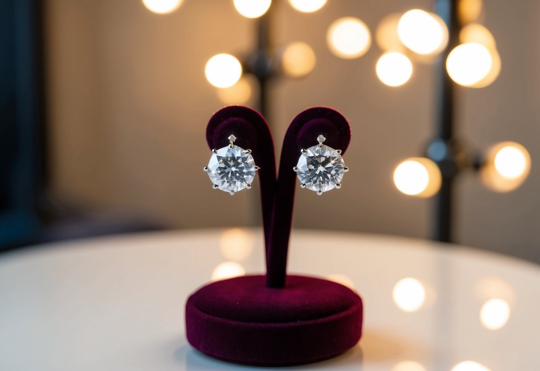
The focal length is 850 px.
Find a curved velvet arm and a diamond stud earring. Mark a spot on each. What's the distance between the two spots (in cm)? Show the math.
Curved velvet arm: pixel (289, 180), depth ≈ 25.0 cm
Diamond stud earring: pixel (320, 167), depth ≈ 24.1 cm
Gap across the image ≈ 0.9 cm
Depth gap = 25.0 − 24.1 = 0.9 cm
Total distance = √(gap across the image² + depth gap²) = √(0.9² + 0.9²) = 1.3 cm
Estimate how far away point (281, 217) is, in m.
0.253
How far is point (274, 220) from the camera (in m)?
0.253
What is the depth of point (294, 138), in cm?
24.5
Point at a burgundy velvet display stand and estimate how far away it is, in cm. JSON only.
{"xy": [274, 296], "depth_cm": 24.5}
